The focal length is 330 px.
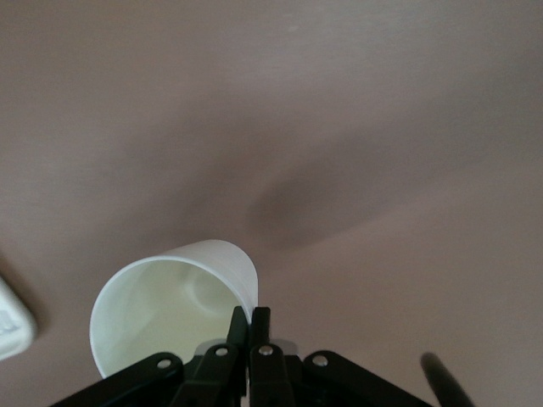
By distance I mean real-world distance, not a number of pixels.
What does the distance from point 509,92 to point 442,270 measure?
152mm

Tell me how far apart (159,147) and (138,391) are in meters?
0.199

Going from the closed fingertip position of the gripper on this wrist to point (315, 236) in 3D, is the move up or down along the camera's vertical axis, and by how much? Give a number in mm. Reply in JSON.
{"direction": "up", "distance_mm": 33}

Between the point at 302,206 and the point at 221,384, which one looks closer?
the point at 221,384

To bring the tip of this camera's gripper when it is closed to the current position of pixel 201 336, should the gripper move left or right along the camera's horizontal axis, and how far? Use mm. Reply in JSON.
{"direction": "left", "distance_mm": 37}

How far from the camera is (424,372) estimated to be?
33.1 centimetres

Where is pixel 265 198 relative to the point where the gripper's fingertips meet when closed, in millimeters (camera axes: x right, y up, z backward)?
(4, 65, -109)

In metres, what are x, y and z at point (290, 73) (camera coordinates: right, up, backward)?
(0.012, 0.096, -0.240)

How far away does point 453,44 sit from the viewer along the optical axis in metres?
0.231

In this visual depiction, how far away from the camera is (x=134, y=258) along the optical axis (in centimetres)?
29.5

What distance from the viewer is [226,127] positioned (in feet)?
0.833

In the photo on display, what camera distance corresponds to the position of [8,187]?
0.274 meters

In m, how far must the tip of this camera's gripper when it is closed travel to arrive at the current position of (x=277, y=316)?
0.156

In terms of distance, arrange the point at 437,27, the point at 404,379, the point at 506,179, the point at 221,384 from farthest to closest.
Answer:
the point at 404,379, the point at 506,179, the point at 437,27, the point at 221,384

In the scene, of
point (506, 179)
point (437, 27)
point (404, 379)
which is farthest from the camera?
point (404, 379)

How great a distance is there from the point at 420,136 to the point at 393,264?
114 mm

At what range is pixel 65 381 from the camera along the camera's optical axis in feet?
1.139

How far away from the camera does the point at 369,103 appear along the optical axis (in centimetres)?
24.6

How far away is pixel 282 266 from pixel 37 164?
0.222 meters

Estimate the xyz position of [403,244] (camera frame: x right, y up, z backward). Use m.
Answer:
(0.113, -0.035, -0.284)

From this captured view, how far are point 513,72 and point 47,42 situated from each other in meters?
0.339

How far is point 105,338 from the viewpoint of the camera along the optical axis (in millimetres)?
164

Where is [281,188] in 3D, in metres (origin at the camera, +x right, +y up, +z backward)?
(0.006, 0.013, -0.269)

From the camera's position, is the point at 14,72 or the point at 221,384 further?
the point at 14,72

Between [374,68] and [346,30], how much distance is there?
0.033 meters

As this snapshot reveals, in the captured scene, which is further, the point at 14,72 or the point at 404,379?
the point at 404,379

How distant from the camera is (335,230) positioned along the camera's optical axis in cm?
28.1
